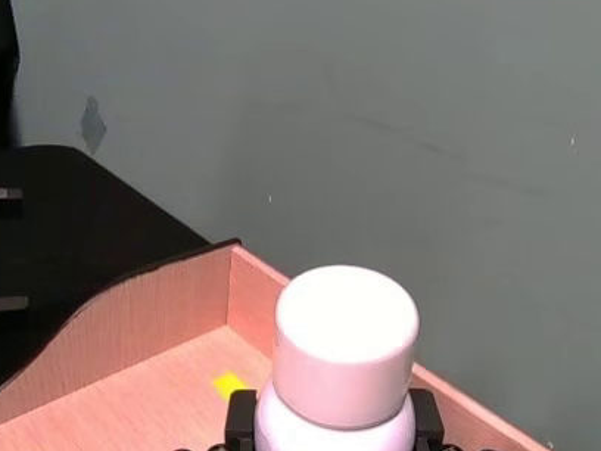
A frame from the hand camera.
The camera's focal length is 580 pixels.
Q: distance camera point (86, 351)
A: It's roughly 0.281 m from the lens.
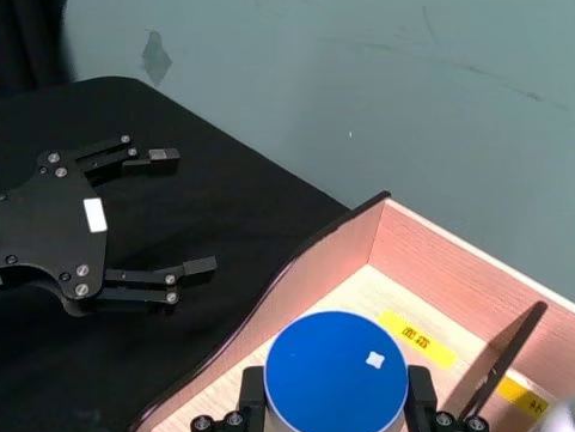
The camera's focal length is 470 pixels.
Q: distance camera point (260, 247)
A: It's roughly 0.449 m from the lens.
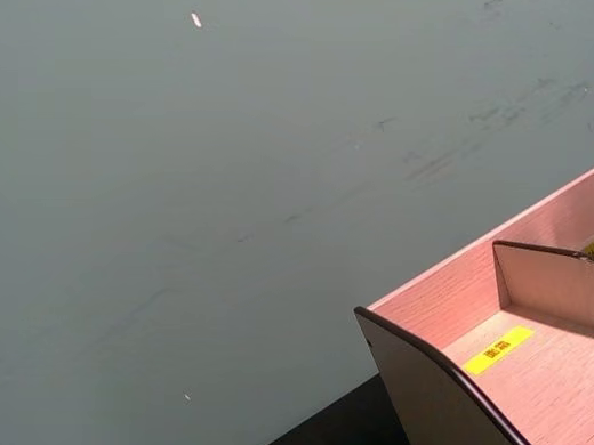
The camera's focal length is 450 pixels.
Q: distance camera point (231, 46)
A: It's roughly 0.354 m from the lens.
